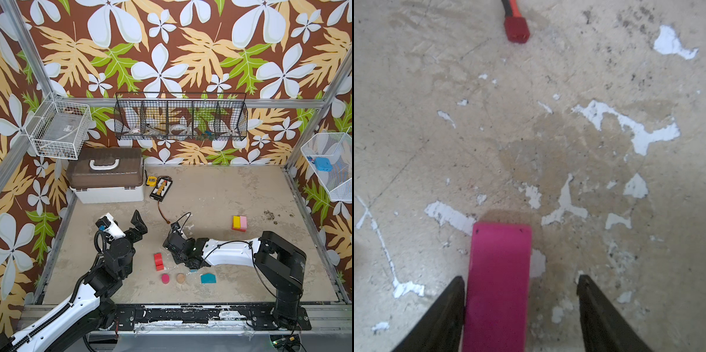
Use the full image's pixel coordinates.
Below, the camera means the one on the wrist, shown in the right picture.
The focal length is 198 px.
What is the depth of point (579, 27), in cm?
13.1
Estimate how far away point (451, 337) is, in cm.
7.9
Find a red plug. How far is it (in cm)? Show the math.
Pixel: (516, 29)
Endpoints: (503, 24), (525, 18)
Apparent size = √((525 − 503)² + (24 − 18)²) = 23 px
Physical size ≈ 1.3 cm
Distance = focal length × physical size ÷ apparent size = 198 × 1.3 ÷ 23 = 11.2 cm
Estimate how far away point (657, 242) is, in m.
0.12
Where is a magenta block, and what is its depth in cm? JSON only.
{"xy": [499, 274], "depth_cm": 9.1}
